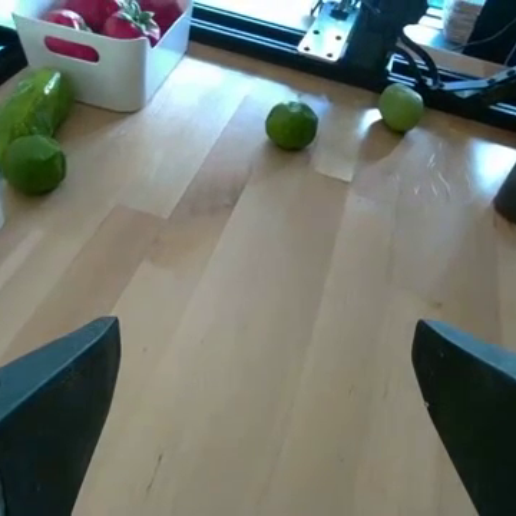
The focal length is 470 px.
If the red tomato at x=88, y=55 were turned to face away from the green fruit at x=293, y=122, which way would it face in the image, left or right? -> left
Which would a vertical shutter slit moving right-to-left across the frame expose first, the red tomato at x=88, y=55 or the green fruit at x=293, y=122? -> the green fruit
